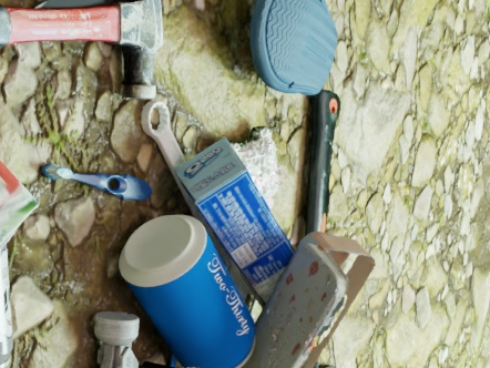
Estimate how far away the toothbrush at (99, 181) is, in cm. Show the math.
Edge pixels: (44, 175), (152, 191)
Actual span across the line of sight ≈ 8.8 cm
Span in pixels = √((152 − 44)² + (191 − 175)²) = 109 px
Focal length ≈ 1020 px
Distance = focal length × actual span ÷ span in pixels = 1020 × 8.8 ÷ 109 = 82.3 cm
